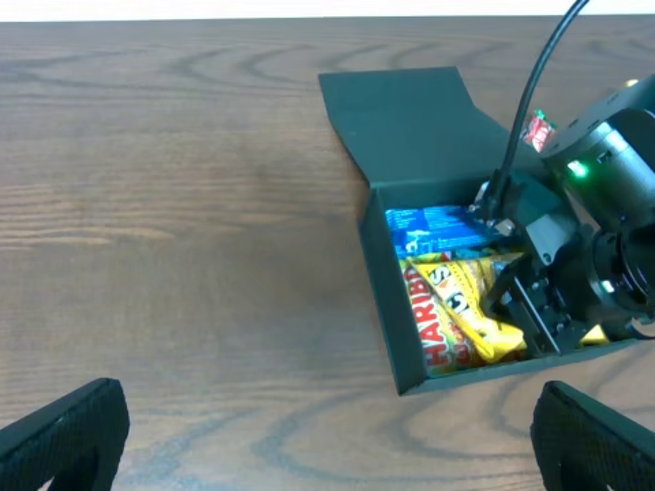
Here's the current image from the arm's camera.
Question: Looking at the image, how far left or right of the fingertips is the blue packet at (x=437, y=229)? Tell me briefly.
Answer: For the blue packet at (x=437, y=229): 0.111 metres right.

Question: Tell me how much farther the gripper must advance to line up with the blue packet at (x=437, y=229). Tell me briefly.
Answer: Around 0.336 metres forward.

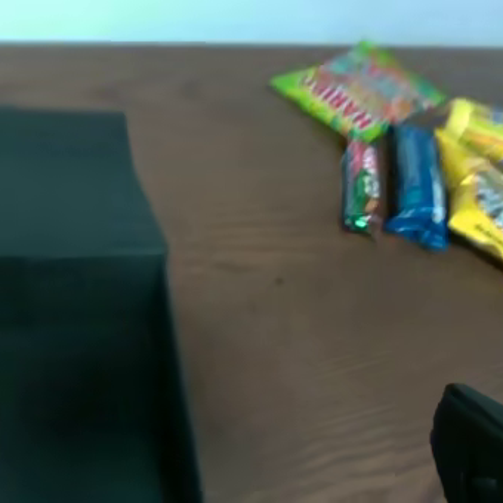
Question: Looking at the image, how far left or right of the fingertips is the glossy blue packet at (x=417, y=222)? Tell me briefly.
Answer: For the glossy blue packet at (x=417, y=222): 0.189 metres right.

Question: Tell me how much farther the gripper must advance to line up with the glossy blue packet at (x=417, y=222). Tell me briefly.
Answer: Around 0.326 metres forward.

